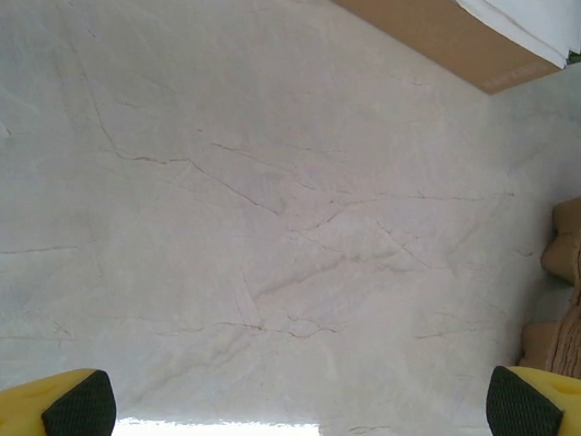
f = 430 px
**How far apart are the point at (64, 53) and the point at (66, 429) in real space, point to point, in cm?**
19.0

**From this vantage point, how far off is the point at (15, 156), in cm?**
19.8

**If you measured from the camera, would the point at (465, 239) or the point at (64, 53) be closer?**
point at (64, 53)

